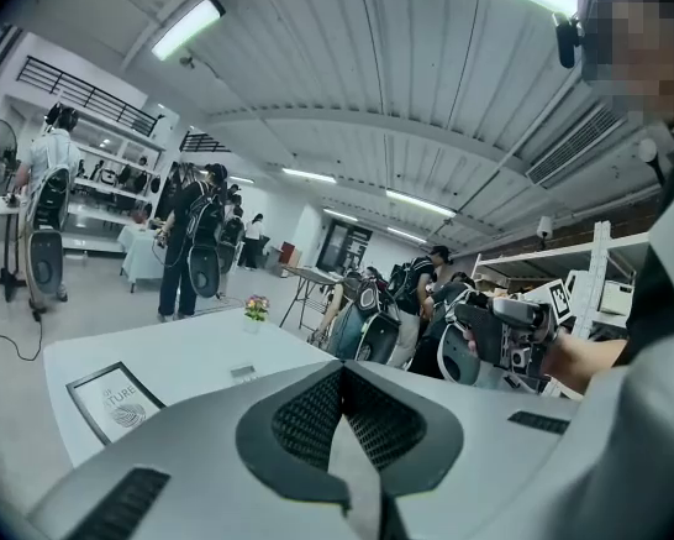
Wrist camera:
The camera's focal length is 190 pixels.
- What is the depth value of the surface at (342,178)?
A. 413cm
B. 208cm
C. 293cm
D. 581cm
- A
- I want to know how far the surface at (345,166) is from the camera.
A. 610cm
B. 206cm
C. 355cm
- C
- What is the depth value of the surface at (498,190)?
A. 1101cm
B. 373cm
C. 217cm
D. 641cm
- C
